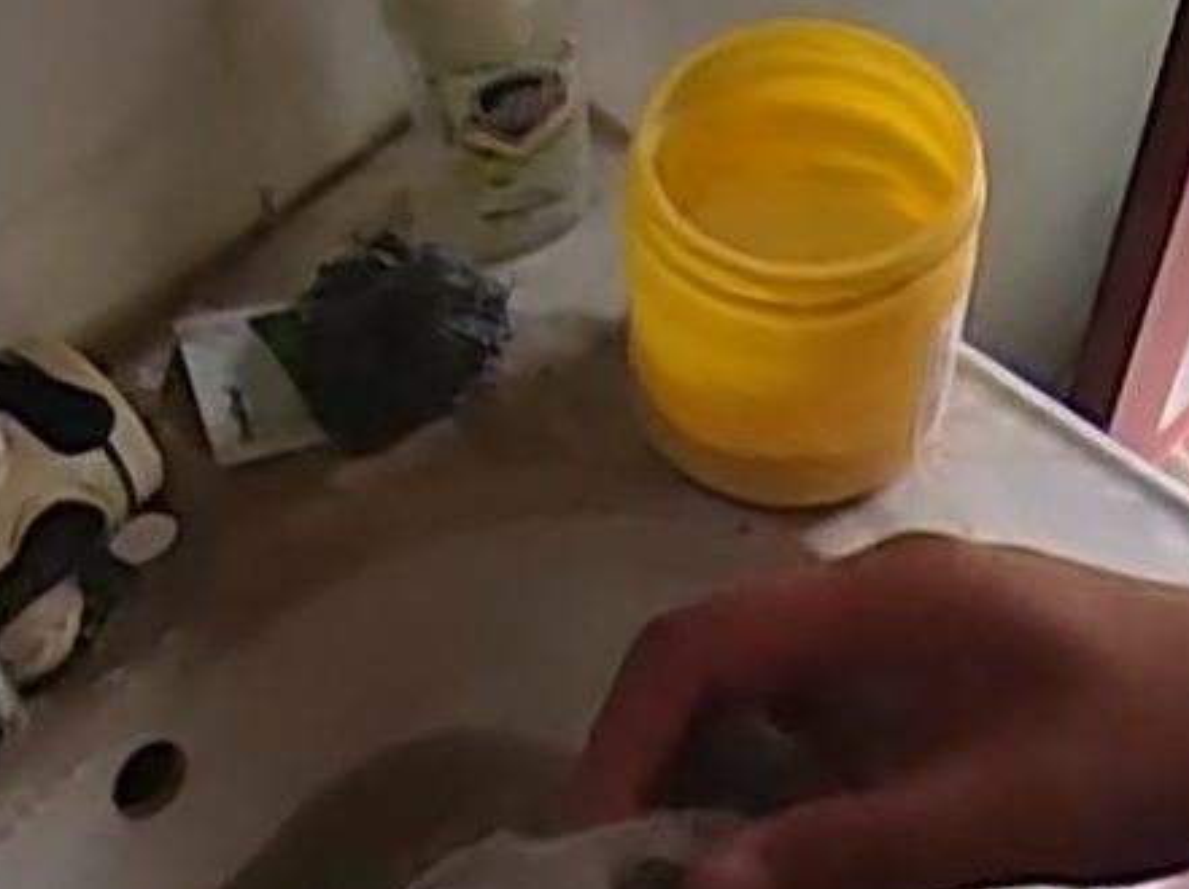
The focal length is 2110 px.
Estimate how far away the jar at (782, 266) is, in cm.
69.0
